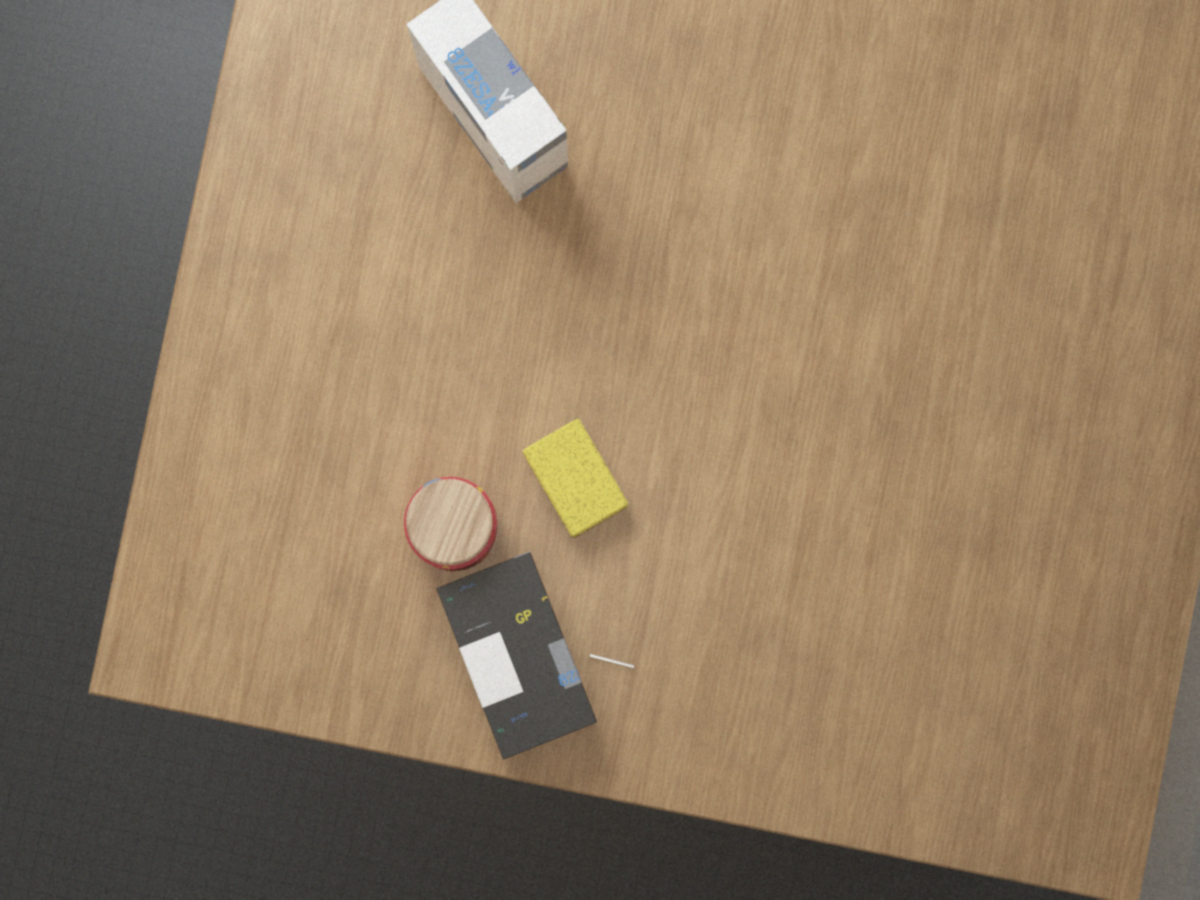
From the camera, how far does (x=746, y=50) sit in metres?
2.89

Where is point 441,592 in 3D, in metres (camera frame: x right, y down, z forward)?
(-0.143, 0.129, 2.787)

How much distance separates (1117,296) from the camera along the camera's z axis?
2871mm

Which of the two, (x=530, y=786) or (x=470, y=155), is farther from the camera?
(x=530, y=786)

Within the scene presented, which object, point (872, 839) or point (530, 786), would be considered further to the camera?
point (530, 786)

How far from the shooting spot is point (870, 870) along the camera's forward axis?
3.69 m

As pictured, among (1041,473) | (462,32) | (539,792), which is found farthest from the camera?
(539,792)

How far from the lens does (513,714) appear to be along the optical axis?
2780mm

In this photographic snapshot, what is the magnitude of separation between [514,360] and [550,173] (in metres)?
0.18

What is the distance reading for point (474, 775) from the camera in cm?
369.6

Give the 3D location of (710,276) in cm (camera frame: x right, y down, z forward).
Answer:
(10.3, -16.2, 287.1)

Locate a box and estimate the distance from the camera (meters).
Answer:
(489, 95), 2.681 meters

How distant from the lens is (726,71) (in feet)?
9.46

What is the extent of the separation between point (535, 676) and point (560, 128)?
495mm

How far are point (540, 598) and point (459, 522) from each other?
104 millimetres

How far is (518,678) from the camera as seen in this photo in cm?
278.2

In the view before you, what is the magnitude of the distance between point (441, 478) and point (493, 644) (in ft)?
0.52

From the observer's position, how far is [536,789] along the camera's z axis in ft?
12.12
